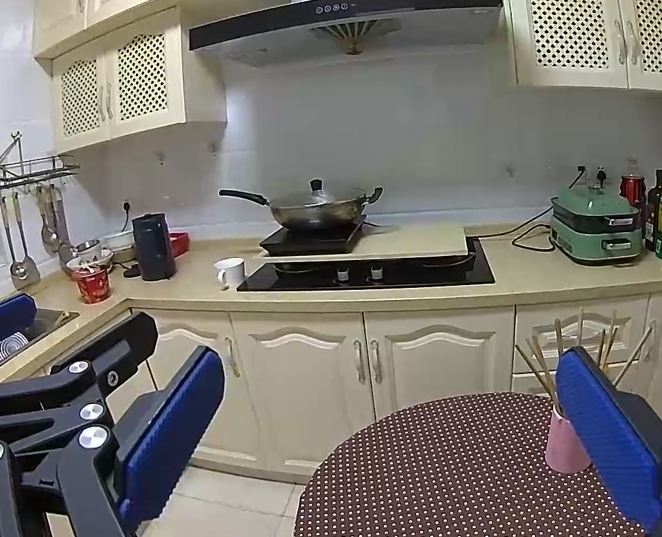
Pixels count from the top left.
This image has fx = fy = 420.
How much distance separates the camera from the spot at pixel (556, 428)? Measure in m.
0.51m
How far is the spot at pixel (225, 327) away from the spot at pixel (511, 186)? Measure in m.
1.11m
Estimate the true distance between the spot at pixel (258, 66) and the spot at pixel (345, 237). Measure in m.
0.81m
